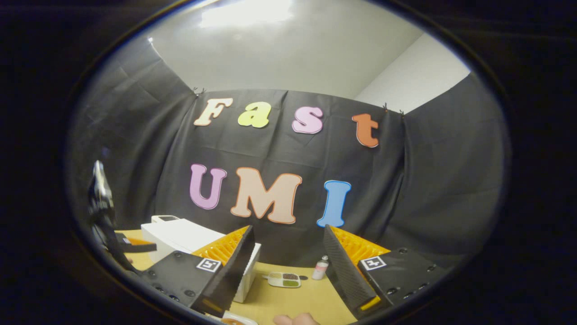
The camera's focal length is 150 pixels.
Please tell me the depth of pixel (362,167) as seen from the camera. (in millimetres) ~801 millimetres
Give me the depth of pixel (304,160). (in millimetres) ~834 millimetres
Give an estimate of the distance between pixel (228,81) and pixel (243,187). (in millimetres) ~2422 millimetres
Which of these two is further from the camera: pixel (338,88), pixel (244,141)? Pixel (338,88)
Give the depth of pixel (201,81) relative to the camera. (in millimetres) ~1929 millimetres
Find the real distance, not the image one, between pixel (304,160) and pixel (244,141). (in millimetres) ~401 millimetres
